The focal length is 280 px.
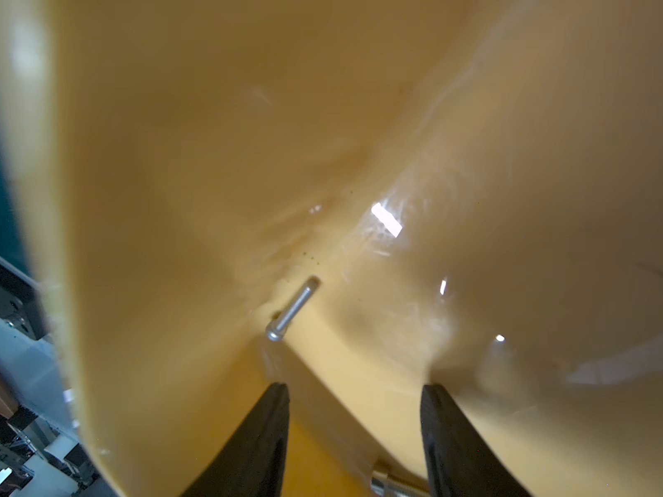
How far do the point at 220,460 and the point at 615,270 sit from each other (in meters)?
0.100

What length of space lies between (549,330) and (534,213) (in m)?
0.037

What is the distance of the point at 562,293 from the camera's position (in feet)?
0.237

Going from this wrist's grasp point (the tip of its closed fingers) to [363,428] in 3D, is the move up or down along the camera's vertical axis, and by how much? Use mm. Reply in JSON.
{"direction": "down", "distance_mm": 24}

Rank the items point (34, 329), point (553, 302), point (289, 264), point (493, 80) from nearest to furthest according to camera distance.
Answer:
point (493, 80) < point (553, 302) < point (289, 264) < point (34, 329)

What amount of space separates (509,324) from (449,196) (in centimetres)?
4.3

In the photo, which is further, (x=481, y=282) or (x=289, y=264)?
(x=289, y=264)

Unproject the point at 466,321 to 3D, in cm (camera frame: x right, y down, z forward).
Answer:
(4.3, 2.2, 8.7)

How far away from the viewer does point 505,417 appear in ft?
0.309

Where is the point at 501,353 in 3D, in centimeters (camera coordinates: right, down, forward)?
(5.5, 3.1, 8.7)

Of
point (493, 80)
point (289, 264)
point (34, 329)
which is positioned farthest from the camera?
point (34, 329)

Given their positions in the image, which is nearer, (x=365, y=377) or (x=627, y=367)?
(x=627, y=367)

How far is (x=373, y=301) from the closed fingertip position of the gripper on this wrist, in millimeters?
33

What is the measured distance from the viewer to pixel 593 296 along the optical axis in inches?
2.71

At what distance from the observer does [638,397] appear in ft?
0.245

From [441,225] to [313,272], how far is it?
47mm

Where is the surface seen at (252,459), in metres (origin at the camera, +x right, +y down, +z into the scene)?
(-0.018, 0.046, 0.066)

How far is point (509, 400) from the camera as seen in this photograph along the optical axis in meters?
0.092

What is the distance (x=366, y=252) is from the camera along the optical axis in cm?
8.9

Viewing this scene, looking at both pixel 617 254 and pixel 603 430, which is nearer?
pixel 617 254

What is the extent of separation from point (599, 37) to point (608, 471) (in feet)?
0.387

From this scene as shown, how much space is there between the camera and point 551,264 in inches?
2.73

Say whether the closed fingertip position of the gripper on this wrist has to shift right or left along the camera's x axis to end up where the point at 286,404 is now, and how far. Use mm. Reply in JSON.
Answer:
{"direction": "left", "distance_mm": 21}

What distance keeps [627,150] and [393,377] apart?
0.091 m

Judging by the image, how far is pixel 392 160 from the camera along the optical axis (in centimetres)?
7.0

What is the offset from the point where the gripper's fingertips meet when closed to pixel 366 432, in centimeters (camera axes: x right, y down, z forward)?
(0.9, 2.5, 2.6)

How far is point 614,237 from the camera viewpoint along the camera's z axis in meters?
0.059
